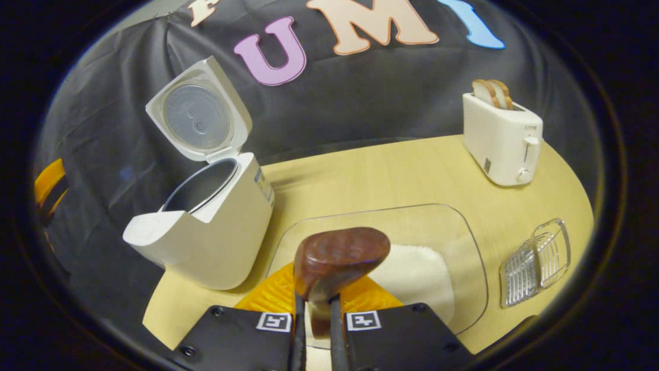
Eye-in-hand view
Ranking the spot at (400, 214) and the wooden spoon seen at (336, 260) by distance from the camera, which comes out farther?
the spot at (400, 214)

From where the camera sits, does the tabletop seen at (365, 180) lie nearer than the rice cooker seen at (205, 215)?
no

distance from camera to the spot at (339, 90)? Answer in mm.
~585mm

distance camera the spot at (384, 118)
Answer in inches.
~24.3in

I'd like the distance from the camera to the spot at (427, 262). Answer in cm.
~22.9cm

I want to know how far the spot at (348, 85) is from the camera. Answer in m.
~0.567m

